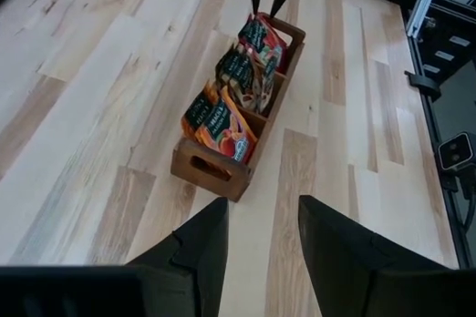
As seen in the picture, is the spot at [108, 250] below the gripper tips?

yep

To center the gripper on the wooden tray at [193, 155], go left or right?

left

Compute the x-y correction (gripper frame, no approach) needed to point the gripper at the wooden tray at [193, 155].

5.3 cm left; 3.6 cm down

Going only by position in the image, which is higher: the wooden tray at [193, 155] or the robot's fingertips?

the wooden tray at [193, 155]

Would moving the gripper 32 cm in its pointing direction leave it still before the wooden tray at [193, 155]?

nope

